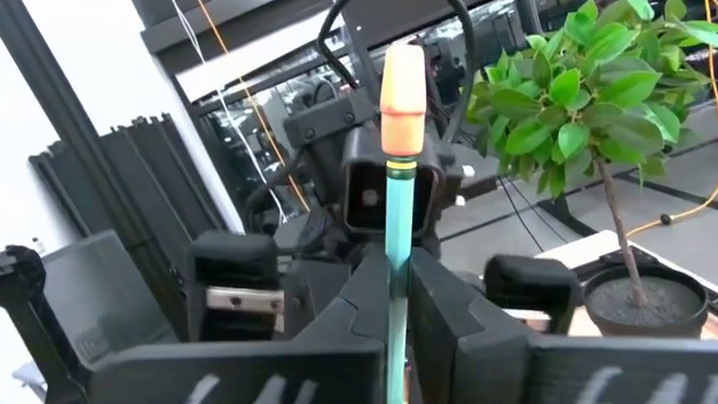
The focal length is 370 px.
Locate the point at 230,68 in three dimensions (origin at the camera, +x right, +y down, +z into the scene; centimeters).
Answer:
(-124.6, -130.3, 362.7)

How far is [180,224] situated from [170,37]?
5.788ft

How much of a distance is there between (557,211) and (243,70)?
3073 mm

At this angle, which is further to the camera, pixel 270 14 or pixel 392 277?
pixel 270 14

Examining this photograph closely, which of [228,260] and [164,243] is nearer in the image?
[228,260]

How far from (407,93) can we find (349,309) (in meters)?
0.049

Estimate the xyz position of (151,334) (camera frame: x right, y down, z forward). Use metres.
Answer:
(-1.030, 0.661, 1.854)

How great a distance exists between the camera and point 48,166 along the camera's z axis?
2607 millimetres

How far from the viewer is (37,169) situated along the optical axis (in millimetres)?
2646

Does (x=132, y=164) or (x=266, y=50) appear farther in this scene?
(x=266, y=50)

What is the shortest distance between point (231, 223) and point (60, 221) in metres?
1.290

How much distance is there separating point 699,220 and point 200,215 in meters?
3.522

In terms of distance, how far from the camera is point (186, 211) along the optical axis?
321.5cm

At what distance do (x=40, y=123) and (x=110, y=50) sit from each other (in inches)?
32.67

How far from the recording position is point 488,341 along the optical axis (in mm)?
58

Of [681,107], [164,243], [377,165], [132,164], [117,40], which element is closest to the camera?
[377,165]

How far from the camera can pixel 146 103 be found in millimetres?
3305

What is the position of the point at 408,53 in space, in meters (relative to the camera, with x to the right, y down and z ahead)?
(0.011, -0.034, 0.085)

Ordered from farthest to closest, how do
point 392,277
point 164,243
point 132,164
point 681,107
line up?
point 132,164
point 164,243
point 681,107
point 392,277

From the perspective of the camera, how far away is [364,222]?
17.6 centimetres

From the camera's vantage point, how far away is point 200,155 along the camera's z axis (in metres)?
3.553

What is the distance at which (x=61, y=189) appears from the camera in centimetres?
261.0

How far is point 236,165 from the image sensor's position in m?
3.912
